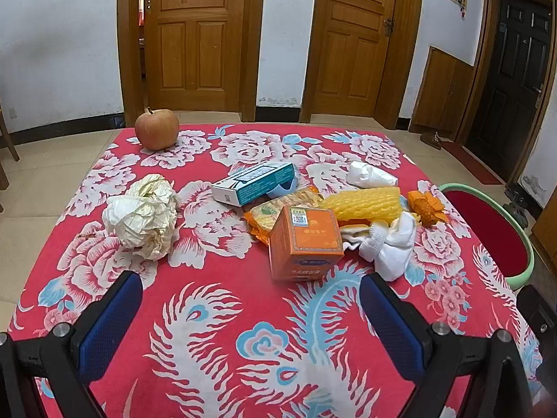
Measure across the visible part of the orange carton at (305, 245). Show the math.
True size: about 6.1 cm
Opposite edges: (303, 206), (307, 280)
Apparent size = sqrt((307 - 303)^2 + (280 - 206)^2) = 74 px
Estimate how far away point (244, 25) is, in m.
1.57
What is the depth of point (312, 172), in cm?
36.2
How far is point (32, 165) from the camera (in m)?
1.34
